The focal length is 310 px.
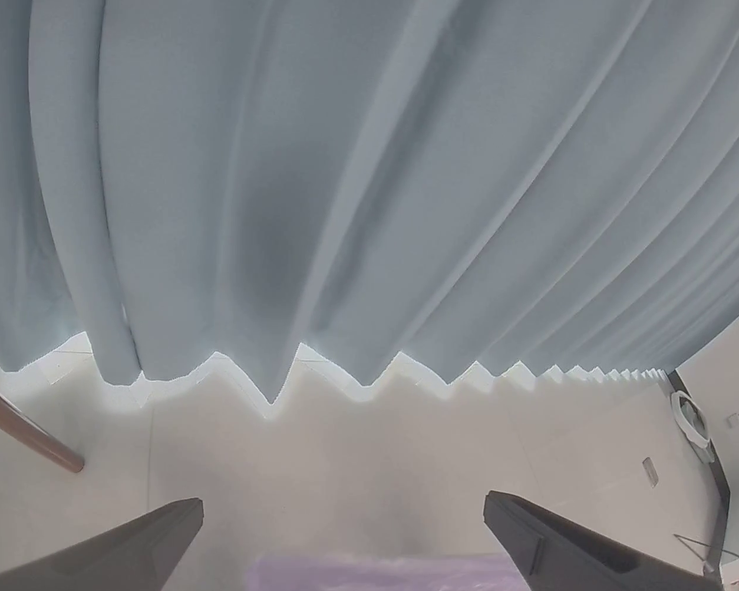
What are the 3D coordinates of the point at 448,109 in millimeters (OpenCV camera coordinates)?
(85, -198, 303)

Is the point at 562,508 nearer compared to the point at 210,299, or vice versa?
the point at 210,299

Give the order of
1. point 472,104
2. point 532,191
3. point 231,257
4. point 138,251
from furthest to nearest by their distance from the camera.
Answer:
point 532,191 → point 231,257 → point 472,104 → point 138,251

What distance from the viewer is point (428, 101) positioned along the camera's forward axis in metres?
0.31

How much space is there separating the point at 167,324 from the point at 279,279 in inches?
6.36

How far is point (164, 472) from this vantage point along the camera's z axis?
12.84 inches

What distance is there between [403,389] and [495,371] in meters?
0.26

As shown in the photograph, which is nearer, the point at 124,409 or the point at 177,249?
the point at 177,249

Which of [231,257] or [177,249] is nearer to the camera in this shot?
[177,249]

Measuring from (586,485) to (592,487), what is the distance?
1.35 inches

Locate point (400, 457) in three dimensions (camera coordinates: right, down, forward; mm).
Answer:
(61, 292, 505)

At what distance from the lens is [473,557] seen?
1.331 feet

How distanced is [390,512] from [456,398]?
0.32m

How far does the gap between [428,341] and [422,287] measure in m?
0.21

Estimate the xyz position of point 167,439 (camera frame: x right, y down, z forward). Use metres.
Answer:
(-0.302, 0.207, 0.360)

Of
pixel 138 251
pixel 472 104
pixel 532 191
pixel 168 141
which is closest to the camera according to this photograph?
pixel 168 141

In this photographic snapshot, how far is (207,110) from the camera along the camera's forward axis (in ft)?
0.72

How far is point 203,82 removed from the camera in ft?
0.65

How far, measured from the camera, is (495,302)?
514mm

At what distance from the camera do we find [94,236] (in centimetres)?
21.7

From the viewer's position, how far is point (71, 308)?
0.33 metres

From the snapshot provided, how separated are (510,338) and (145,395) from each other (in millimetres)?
726

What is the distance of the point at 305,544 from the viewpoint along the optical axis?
0.34 m
